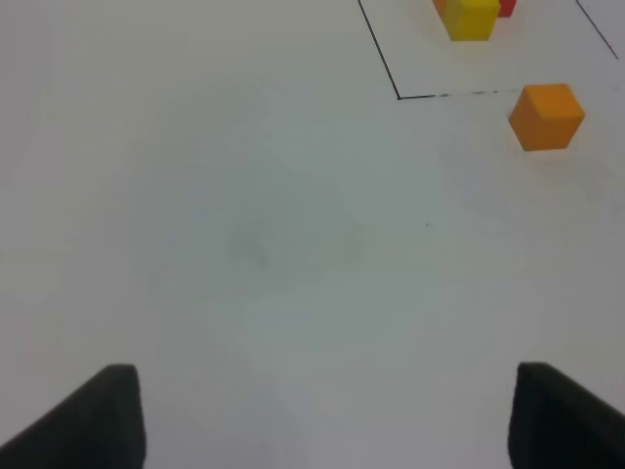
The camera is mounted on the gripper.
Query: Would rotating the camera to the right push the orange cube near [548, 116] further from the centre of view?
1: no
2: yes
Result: 1
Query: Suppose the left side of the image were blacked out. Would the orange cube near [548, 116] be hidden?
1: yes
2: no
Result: 2
